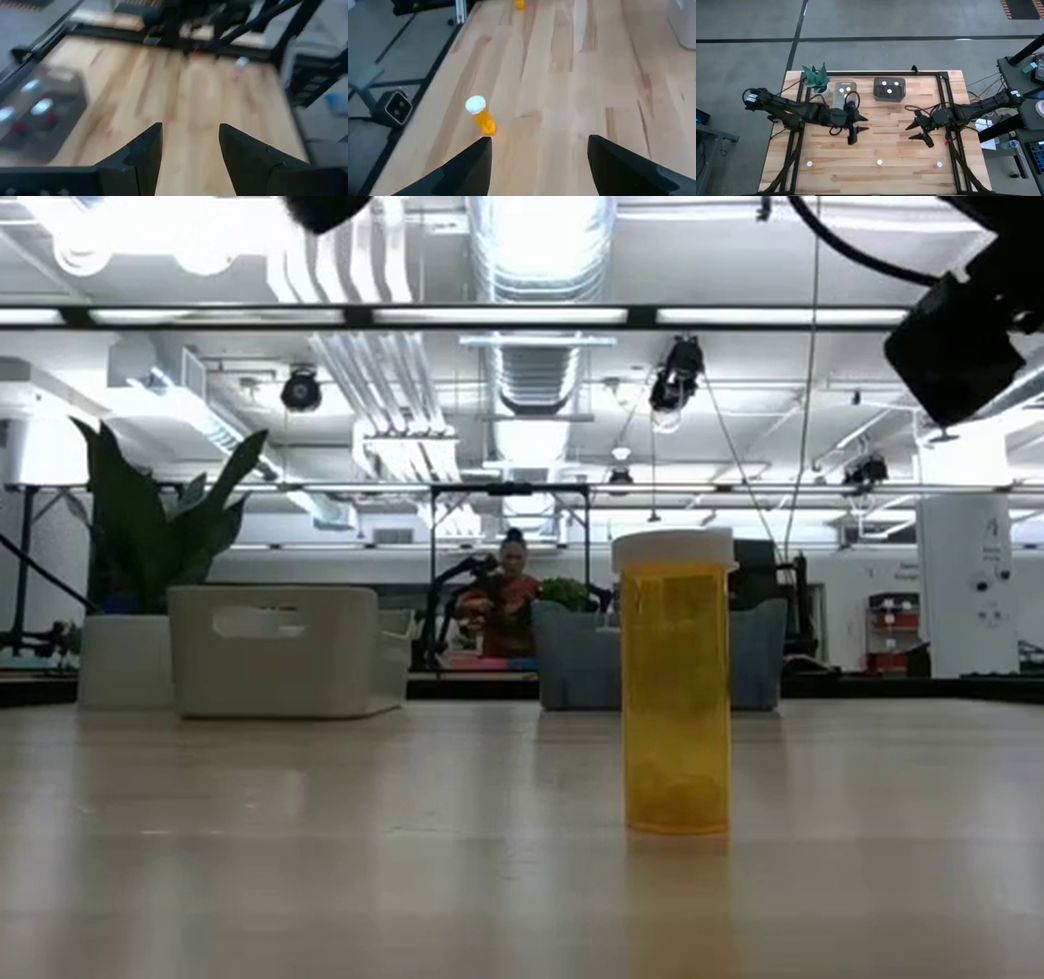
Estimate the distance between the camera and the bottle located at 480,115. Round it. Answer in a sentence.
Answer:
The range from the camera to the bottle located at 480,115 is 31 cm.
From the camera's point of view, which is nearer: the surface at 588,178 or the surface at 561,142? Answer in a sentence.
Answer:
Between the surface at 588,178 and the surface at 561,142, the one more in the foreground is the surface at 588,178.
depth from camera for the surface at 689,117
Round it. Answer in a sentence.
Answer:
The surface at 689,117 lies at roughly 28 cm from the camera.
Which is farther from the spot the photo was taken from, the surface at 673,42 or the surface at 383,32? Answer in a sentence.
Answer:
Between the surface at 673,42 and the surface at 383,32, the one lying at greater depth is the surface at 383,32.
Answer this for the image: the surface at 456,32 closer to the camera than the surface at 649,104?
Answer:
no
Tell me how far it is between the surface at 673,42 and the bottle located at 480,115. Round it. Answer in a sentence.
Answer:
A string stretched from the surface at 673,42 to the bottle located at 480,115 would measure 32 cm.
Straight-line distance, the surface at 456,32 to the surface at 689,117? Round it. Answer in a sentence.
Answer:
A straight line from the surface at 456,32 to the surface at 689,117 would be 50 cm long.
